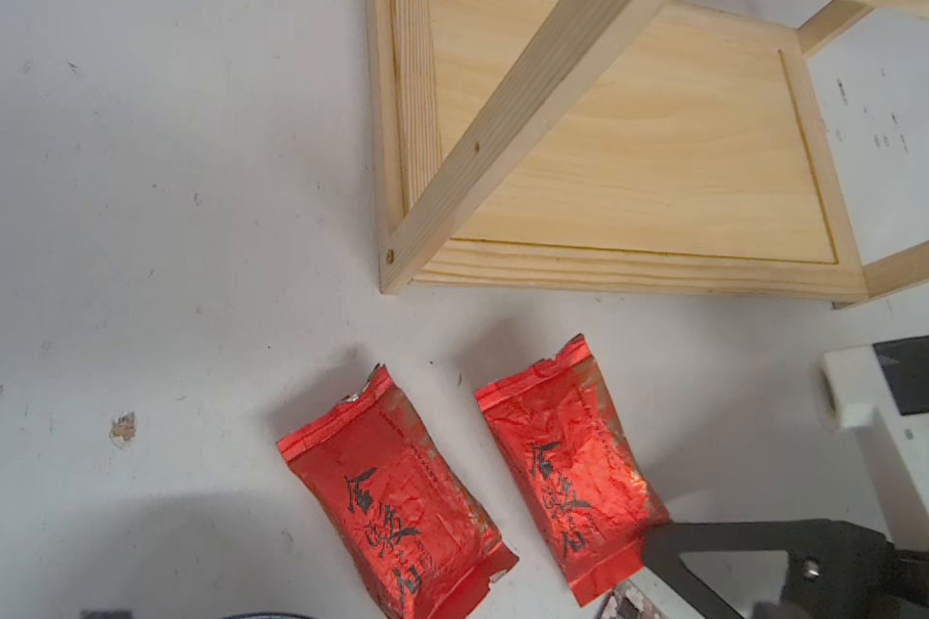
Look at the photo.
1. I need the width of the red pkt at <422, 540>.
5.0 centimetres
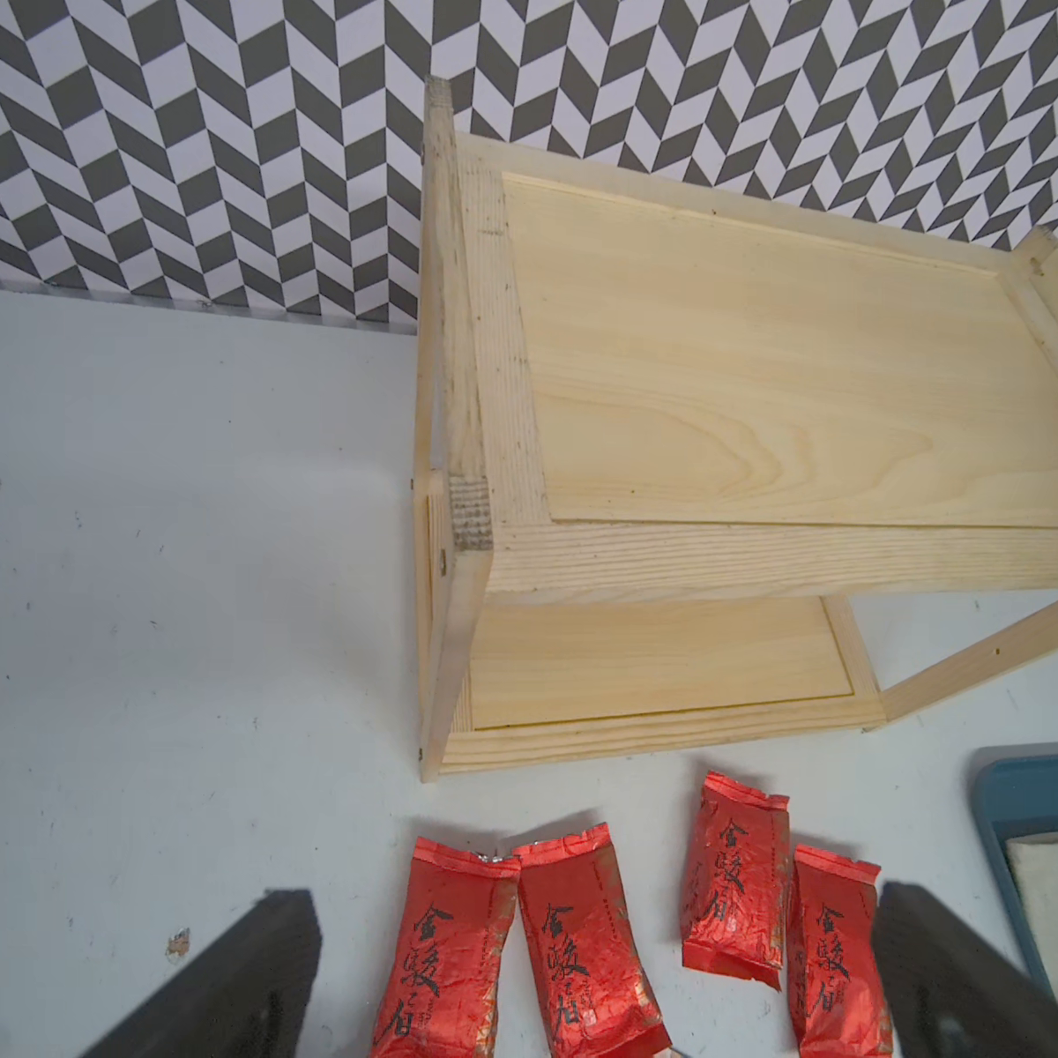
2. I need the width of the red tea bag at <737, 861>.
5.6 centimetres
